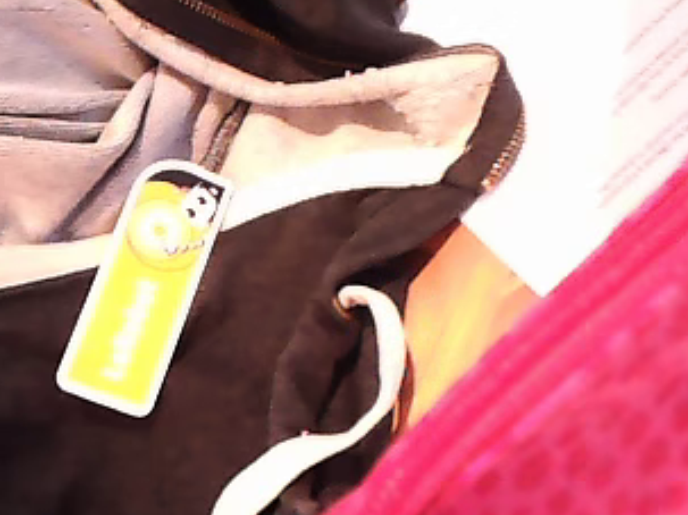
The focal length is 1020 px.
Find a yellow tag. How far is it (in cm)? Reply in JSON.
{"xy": [137, 309], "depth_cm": 38.2}
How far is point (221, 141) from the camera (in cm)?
41.7
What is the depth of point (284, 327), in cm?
37.5
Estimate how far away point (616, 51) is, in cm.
37.0
